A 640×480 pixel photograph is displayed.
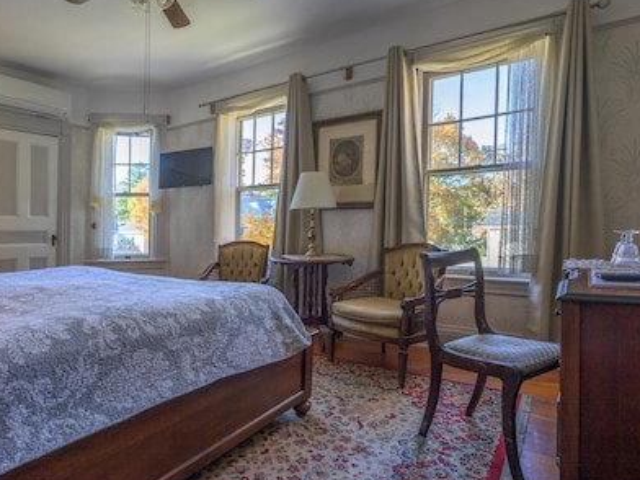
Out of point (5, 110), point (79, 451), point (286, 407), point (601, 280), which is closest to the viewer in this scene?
point (79, 451)

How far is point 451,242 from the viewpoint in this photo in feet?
12.0

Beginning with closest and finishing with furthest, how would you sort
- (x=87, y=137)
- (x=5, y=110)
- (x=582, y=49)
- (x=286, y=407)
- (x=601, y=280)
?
(x=601, y=280), (x=286, y=407), (x=582, y=49), (x=5, y=110), (x=87, y=137)

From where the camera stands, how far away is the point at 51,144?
14.8 feet

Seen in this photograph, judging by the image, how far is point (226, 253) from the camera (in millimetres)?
4058

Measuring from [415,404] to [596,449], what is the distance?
48.0 inches

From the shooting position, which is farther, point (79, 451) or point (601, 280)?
point (601, 280)

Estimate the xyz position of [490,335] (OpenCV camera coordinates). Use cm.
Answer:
(79, 46, 224)

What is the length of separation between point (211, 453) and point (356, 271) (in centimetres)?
247

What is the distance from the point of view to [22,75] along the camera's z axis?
426cm

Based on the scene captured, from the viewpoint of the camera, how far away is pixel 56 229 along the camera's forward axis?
180 inches

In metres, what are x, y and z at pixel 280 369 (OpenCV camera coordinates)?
(-0.20, 0.62, 2.05)

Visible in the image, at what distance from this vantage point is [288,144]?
13.4 feet

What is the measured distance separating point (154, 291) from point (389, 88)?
265cm

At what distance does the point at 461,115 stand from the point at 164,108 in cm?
338

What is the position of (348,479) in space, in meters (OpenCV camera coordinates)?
(0.10, 0.93, 1.72)

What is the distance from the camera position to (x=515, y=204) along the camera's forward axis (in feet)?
10.9

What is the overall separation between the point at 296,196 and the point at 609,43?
2.25 metres

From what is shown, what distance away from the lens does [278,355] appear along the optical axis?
197cm

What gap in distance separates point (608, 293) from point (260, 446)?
142cm

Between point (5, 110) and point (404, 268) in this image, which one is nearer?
point (404, 268)

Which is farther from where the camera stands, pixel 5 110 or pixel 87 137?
pixel 87 137

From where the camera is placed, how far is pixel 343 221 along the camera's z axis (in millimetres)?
4016
